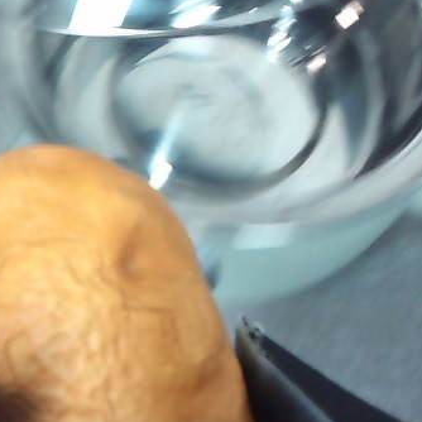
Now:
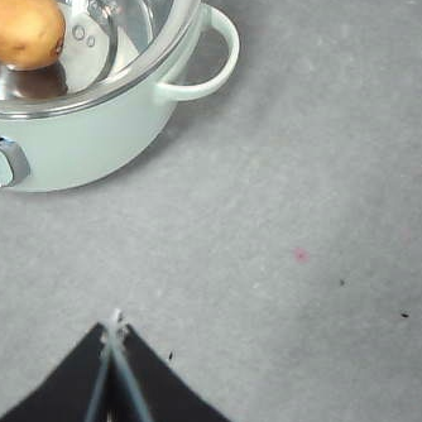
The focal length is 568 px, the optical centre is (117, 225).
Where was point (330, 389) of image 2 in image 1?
out of view
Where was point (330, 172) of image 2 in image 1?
out of view
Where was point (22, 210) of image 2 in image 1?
hidden
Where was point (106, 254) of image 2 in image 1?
hidden
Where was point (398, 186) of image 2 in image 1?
out of view
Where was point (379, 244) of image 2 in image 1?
out of view
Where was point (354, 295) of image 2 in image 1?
out of view
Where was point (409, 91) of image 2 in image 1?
out of view
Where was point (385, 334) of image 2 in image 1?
out of view
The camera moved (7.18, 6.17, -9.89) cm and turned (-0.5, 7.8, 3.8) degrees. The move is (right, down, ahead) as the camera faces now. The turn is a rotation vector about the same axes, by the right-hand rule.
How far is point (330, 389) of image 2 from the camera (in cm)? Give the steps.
Match in image 1: out of view, so can't triangulate
Depth ≈ 42.4 cm
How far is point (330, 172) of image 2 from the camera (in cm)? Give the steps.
Match in image 1: out of view, so can't triangulate
Depth ≈ 47.8 cm
